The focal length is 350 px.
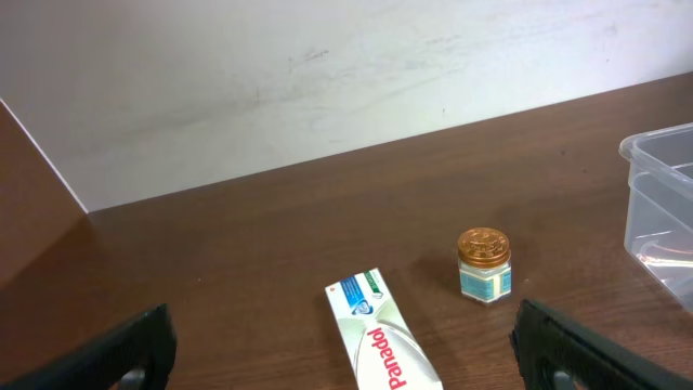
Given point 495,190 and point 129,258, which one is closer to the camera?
point 495,190

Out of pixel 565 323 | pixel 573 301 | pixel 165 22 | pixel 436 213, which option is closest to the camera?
pixel 565 323

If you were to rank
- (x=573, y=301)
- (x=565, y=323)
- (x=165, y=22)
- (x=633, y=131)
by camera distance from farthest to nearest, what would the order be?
(x=165, y=22) > (x=633, y=131) > (x=573, y=301) > (x=565, y=323)

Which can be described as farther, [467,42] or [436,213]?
[467,42]

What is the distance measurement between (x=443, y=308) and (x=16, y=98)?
2.466 feet

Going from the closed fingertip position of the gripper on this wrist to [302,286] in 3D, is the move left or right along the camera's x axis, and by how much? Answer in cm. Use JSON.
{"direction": "left", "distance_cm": 4.6}

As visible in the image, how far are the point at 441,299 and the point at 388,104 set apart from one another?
1.249 ft

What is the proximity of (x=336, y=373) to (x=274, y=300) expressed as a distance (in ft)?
0.365

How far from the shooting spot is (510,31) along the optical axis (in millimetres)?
541

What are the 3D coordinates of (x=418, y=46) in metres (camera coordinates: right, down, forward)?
(0.112, -0.237, 0.552)

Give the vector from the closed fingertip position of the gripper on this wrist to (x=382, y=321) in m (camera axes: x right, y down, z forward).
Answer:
(0.028, 0.061, 0.170)

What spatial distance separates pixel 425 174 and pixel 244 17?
1.188 ft

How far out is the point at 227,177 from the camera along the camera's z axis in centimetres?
66.2

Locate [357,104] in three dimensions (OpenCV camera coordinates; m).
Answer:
(0.018, -0.156, 0.597)

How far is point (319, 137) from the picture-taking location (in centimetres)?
62.5

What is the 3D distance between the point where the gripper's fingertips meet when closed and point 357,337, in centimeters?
17.9

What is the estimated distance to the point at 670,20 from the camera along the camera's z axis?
1.748ft

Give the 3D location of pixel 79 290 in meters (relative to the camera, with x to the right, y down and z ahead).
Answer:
(-0.353, 0.124, 0.458)

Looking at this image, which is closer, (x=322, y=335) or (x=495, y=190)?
(x=322, y=335)

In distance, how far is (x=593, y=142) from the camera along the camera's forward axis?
0.463 meters

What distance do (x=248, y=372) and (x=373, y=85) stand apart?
45.8cm

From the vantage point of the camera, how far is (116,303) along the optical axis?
0.415 meters

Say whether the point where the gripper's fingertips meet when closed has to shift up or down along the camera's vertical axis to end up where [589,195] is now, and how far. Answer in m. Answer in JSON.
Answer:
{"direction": "up", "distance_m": 0.035}

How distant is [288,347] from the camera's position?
11.95 inches

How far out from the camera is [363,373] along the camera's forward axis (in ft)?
0.773

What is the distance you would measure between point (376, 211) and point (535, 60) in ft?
1.231

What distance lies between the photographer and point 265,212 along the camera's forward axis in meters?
0.516
